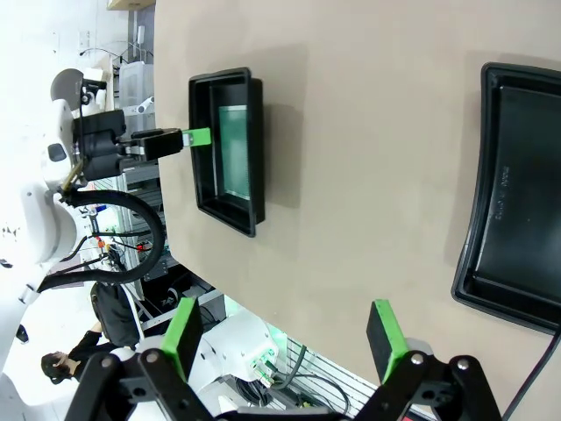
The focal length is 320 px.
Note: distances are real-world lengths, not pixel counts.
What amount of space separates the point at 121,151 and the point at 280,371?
616mm

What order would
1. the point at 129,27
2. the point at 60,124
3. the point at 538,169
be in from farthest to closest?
1. the point at 129,27
2. the point at 60,124
3. the point at 538,169

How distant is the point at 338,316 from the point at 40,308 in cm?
302.1

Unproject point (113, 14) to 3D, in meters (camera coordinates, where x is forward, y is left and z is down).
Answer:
(2.368, 1.676, -2.063)

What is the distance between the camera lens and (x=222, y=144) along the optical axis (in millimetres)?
424

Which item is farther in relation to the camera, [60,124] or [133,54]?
[133,54]

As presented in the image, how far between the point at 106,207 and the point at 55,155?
55.60 inches

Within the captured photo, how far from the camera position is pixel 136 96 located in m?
1.645

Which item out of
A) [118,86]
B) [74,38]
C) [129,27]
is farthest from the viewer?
[129,27]

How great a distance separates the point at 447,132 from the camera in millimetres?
232

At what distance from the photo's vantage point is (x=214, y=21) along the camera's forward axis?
1.318ft

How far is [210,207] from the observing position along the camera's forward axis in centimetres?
44.5

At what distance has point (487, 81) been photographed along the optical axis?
0.563ft

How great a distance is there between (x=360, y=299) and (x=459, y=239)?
14.0 cm

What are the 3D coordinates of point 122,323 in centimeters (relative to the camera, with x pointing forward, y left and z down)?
(156.3, 89.3, 59.3)

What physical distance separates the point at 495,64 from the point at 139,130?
1.766 m

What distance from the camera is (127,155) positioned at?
0.357 m

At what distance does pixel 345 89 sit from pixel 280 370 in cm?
65.9

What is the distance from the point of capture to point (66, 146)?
301mm

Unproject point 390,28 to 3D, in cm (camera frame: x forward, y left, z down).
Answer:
(23.7, -10.1, -17.3)

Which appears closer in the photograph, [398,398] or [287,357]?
[398,398]

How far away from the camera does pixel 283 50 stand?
331mm

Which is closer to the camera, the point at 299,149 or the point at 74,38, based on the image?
the point at 299,149
